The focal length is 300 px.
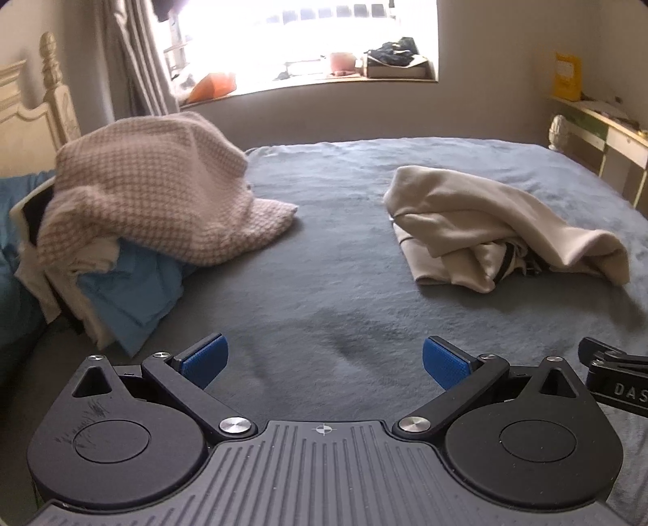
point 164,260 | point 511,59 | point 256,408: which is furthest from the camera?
point 511,59

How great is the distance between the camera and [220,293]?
0.43 m

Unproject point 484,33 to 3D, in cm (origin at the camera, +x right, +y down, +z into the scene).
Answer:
(84.6, -123.5, 108.2)

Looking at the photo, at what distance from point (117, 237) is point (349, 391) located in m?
0.35

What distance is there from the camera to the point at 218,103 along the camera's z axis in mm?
1394

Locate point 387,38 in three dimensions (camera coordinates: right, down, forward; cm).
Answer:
(43.3, -157.1, 163.3)

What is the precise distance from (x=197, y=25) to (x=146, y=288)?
7.359ft

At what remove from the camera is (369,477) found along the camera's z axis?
4.8cm

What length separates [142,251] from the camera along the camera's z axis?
37.2 cm

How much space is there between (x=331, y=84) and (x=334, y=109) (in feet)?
0.46

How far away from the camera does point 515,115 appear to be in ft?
4.34

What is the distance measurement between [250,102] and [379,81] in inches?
26.67

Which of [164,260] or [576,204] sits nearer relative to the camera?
[164,260]

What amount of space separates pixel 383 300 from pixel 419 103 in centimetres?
139.6

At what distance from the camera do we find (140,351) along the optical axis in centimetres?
35.1

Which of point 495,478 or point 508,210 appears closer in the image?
point 495,478

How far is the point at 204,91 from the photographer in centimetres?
138.1

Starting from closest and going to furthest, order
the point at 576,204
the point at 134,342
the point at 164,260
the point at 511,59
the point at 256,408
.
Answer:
the point at 256,408, the point at 134,342, the point at 164,260, the point at 576,204, the point at 511,59

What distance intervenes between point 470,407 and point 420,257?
0.38 metres

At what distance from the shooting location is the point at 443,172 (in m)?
0.45

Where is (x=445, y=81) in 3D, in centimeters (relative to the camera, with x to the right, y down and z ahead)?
(63.4, -97.4, 129.7)

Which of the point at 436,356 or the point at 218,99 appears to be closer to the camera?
the point at 436,356

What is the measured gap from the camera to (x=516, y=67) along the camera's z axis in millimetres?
1156
